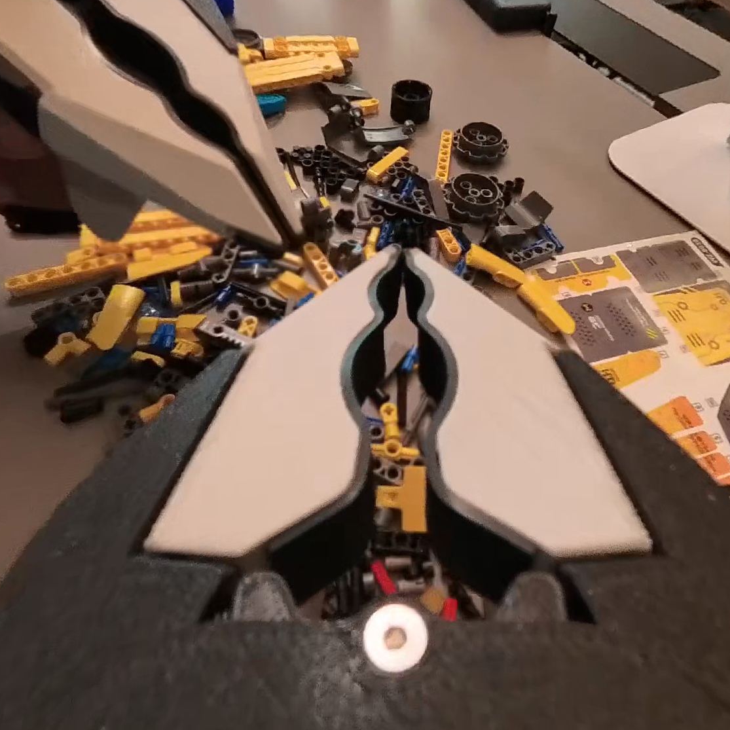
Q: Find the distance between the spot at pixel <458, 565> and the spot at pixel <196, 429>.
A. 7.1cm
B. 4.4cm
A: B
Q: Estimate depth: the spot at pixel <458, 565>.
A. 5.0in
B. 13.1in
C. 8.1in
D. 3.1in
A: D
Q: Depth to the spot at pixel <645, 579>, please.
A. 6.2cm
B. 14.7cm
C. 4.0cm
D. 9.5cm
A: A
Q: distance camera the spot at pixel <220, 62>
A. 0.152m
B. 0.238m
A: A
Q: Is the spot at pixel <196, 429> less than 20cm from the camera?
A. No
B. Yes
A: B
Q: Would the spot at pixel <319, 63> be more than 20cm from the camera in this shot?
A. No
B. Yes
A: B
